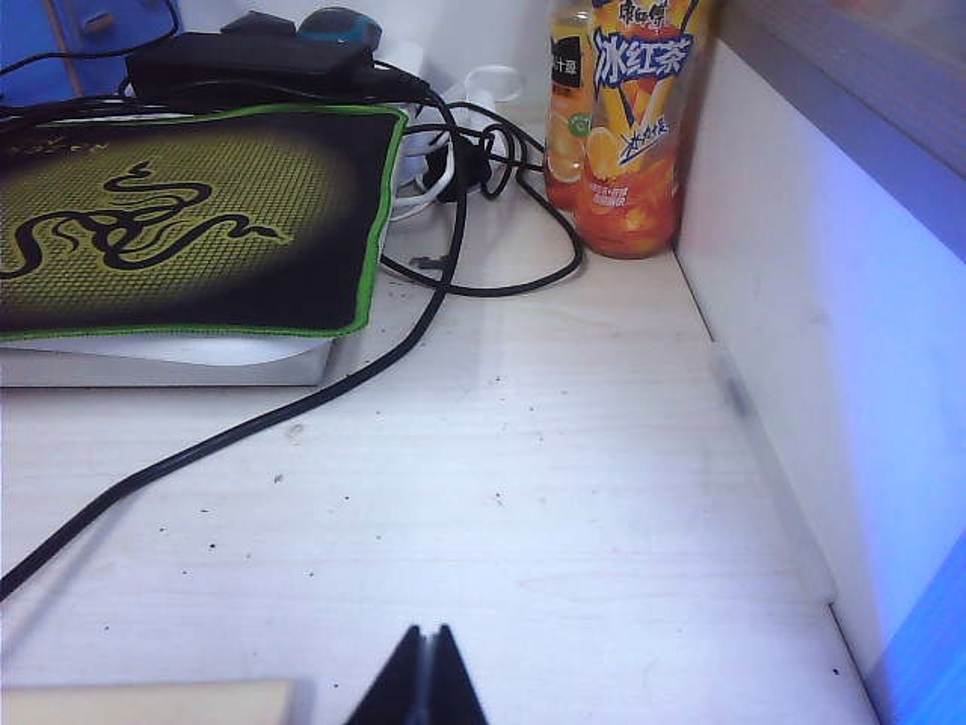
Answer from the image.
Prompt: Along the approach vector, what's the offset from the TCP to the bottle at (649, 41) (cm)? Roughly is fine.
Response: 33 cm

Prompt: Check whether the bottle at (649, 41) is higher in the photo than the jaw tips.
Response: yes

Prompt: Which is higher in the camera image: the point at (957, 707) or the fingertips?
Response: the fingertips

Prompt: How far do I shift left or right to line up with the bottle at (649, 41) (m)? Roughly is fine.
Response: 0.08 m to the right

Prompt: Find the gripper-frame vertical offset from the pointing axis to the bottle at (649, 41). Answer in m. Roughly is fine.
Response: 0.04 m up

